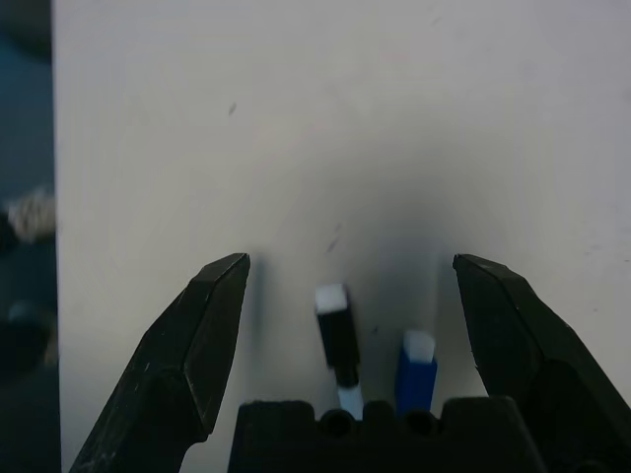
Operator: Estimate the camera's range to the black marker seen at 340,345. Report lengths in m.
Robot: The depth is 0.149m.
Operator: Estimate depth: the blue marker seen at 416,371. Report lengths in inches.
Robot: About 5.6in from the camera.
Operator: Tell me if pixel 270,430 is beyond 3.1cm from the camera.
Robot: Yes.
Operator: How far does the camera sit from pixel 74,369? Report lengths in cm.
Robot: Somewhere near 15.2cm.
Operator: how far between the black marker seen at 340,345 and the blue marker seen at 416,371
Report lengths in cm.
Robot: 2.9cm
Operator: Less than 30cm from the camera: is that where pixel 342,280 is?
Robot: Yes.
